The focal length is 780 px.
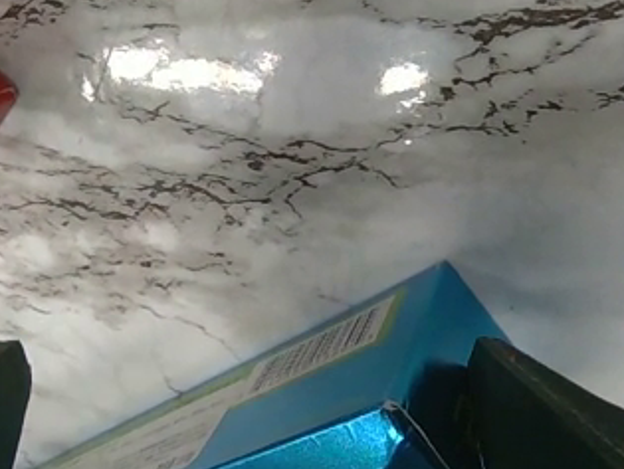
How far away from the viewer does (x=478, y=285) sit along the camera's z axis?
0.547 feet

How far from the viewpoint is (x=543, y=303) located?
16.4 centimetres

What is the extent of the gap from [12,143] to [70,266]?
0.117 feet

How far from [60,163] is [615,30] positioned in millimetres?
126

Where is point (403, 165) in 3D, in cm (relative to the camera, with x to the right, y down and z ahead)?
(1.8, -1.4, 15.9)

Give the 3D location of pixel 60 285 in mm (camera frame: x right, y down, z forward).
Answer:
(-69, 14, 210)

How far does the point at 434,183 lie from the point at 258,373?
63mm

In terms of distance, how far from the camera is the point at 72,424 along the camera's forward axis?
0.239m

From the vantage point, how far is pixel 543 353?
170mm

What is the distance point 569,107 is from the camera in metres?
0.142

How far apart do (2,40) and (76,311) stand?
76mm

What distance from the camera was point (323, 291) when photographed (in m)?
0.181

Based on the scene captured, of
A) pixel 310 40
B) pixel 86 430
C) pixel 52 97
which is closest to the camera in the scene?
pixel 310 40

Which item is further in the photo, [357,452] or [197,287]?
[197,287]

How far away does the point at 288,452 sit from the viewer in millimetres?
138

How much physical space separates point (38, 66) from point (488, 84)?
100 mm

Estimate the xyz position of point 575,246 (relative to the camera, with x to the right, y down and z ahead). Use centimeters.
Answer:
(5.2, 0.2, 15.5)

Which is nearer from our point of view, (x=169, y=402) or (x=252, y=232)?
(x=252, y=232)

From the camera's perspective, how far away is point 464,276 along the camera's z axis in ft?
0.546

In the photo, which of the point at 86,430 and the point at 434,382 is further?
the point at 86,430

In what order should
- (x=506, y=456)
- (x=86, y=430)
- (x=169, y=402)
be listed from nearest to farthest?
1. (x=506, y=456)
2. (x=169, y=402)
3. (x=86, y=430)

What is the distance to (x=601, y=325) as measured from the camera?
0.531 ft

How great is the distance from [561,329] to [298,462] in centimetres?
6.5
